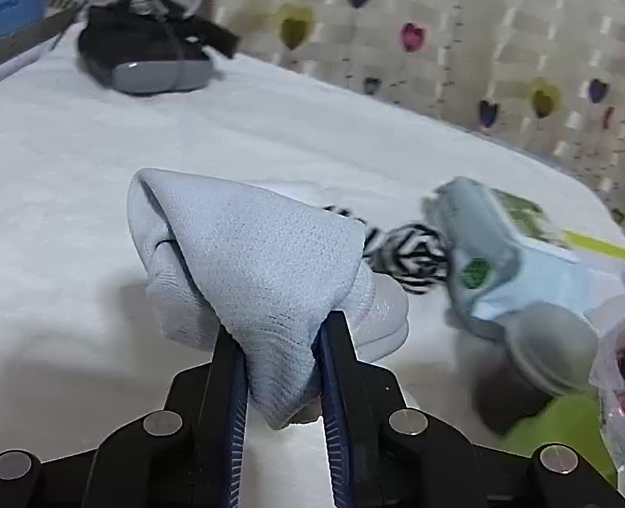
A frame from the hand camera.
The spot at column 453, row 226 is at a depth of 0.37 meters.
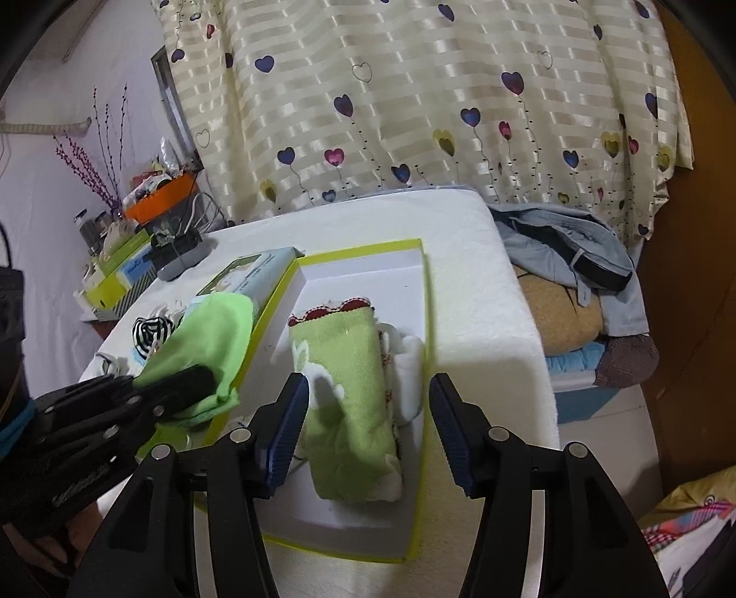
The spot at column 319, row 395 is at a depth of 0.14 meters.
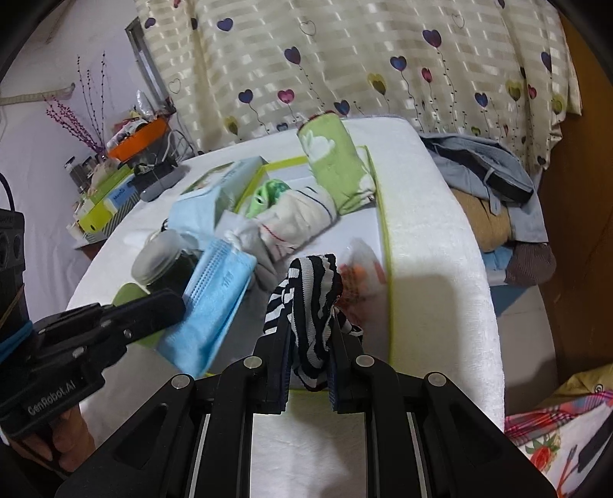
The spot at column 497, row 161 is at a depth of 0.41 meters.
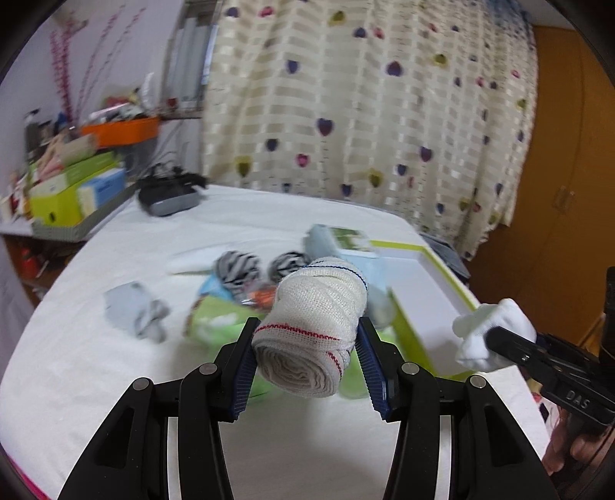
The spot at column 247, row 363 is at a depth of 0.09 meters.
